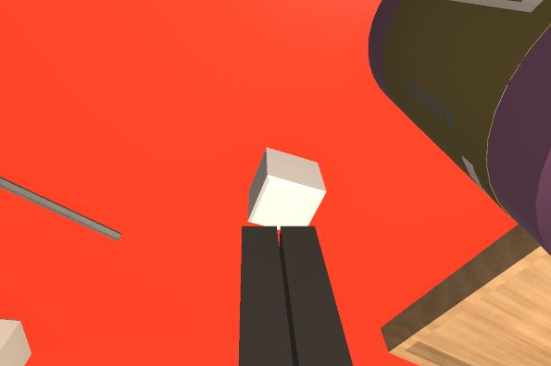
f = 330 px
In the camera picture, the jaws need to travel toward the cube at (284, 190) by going up.
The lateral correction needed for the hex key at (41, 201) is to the left.
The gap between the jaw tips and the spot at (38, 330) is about 6.6 inches.
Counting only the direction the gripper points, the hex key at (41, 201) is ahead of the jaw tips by 1.4 inches.
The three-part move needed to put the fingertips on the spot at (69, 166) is 3.2 inches to the left, 0.4 inches up and 1.5 inches forward.
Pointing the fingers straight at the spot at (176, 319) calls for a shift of 2.0 inches to the left and 3.4 inches down.
